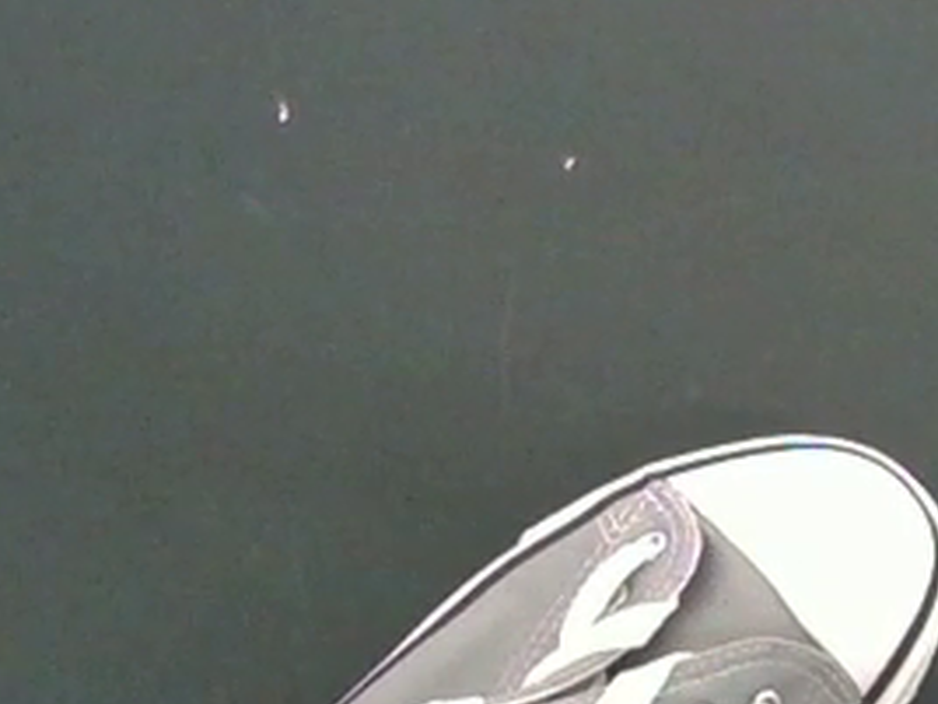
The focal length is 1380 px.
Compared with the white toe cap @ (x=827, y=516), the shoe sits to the left in the photo.
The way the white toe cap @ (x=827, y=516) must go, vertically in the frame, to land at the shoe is down.
